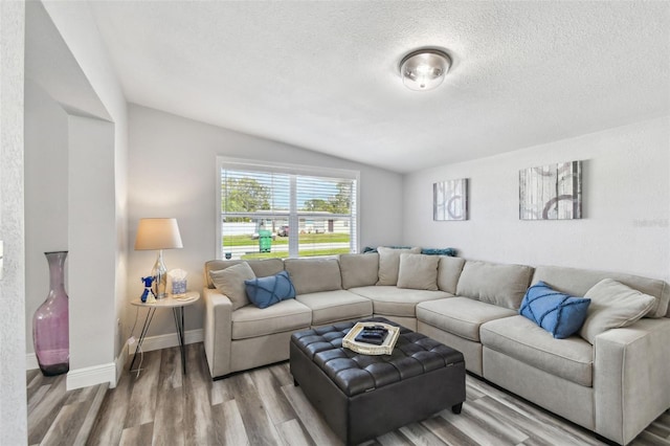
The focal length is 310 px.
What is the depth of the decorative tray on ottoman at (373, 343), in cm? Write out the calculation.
Edge pixels: (343, 337), (397, 340)
Real size ≈ 36.4 cm
Apparent size = √((397 − 343)² + (340 − 337)²) = 54 px
Distance = focal length × real size / apparent size = 310 × 36.4 / 54 = 209.0 cm
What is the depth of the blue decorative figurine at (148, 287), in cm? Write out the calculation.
Edge pixels: (146, 276), (147, 302)
Real size ≈ 23.8 cm
Apparent size = √((147 − 146)² + (302 − 276)²) = 26 px
Distance = focal length × real size / apparent size = 310 × 23.8 / 26 = 283.8 cm
